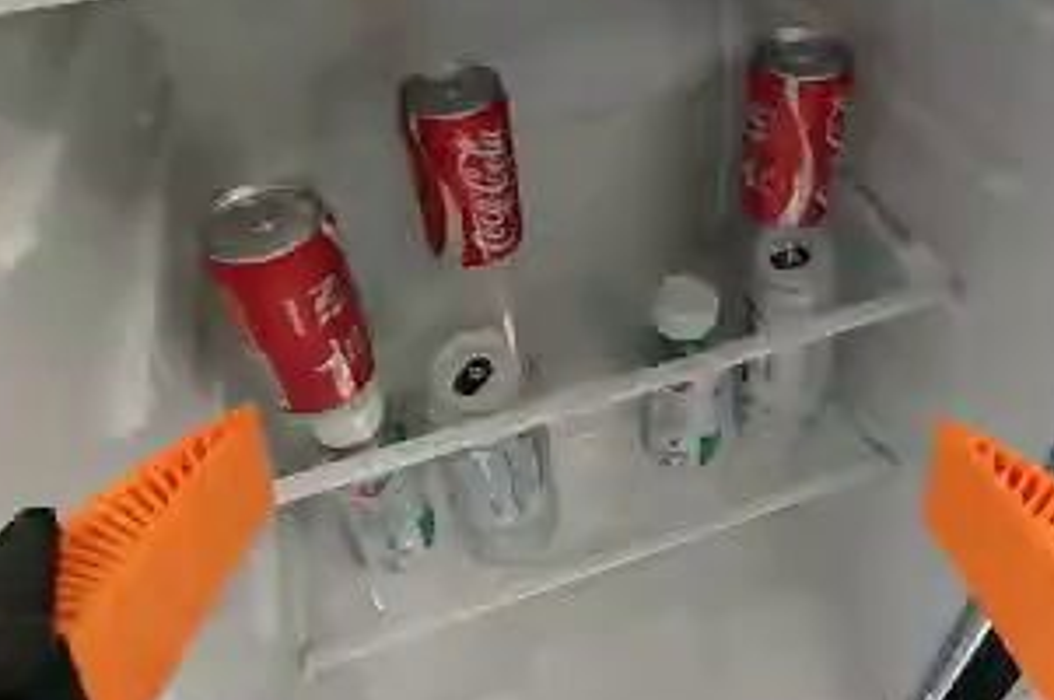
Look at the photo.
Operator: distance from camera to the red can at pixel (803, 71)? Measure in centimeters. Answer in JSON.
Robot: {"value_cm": 43.9}
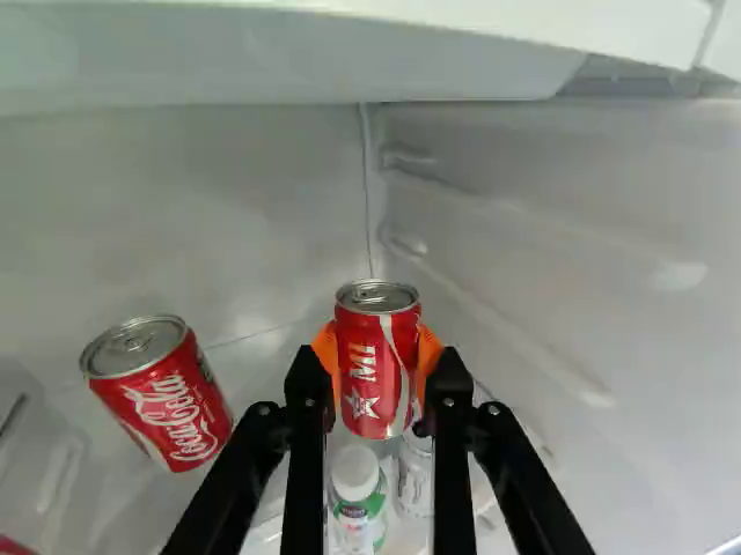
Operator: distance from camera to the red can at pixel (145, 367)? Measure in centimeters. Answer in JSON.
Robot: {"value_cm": 15.0}
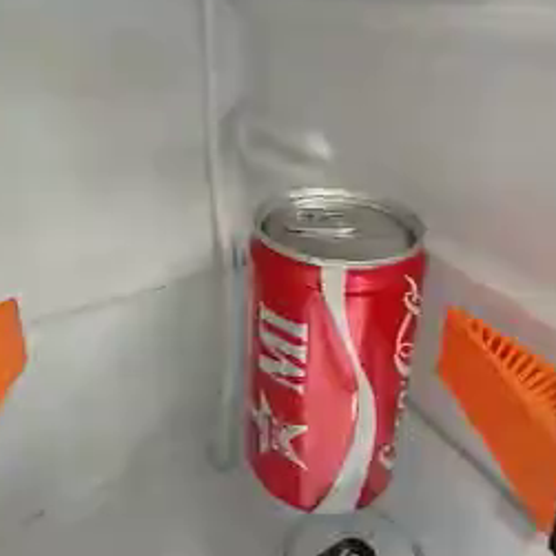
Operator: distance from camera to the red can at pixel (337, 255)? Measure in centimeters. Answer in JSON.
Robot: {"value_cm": 15.6}
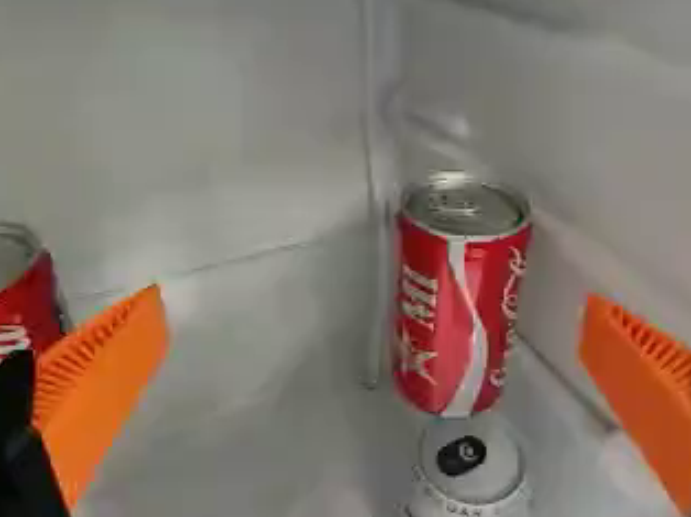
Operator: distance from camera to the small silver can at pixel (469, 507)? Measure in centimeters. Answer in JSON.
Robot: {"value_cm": 23.1}
